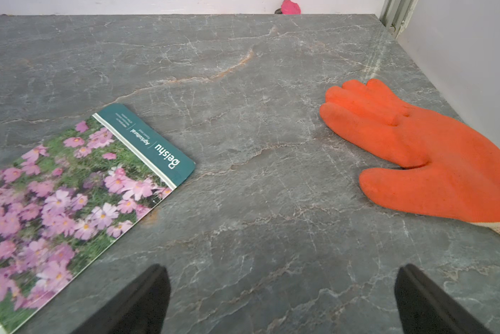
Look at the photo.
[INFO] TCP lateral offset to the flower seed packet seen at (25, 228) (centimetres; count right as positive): -16.6
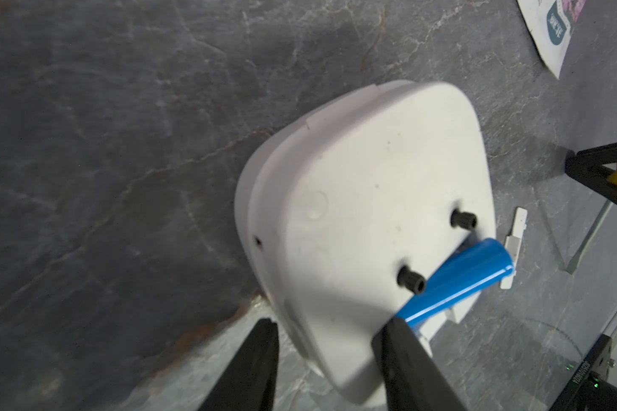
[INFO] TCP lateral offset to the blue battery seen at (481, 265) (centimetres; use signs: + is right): +5.4
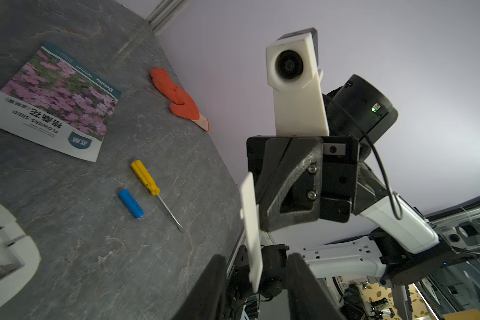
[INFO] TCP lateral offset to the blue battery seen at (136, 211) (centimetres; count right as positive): -19.0
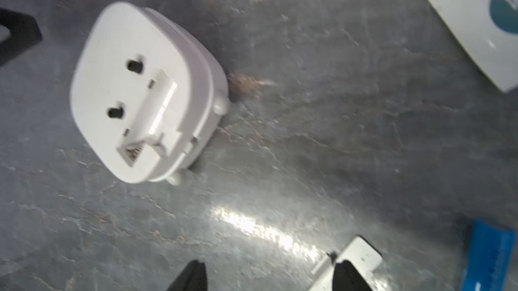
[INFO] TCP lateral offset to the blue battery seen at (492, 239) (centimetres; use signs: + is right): +9.6
